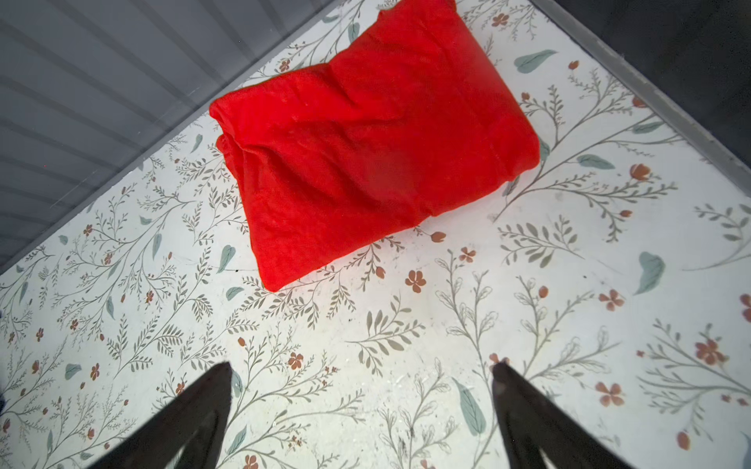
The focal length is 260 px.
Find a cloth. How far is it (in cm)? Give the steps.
Pixel: (379, 137)
Opposite edges: (244, 205), (495, 70)
Size in the image = sqrt((495 - 244)^2 + (205 - 70)^2) = 285 px
True size: about 24.7 cm
Distance from the camera = focal length * true size / size in the image = 260 * 24.7 / 285 = 22.5 cm
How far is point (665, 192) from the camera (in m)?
0.179
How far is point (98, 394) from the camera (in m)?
0.307
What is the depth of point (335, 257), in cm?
22.9
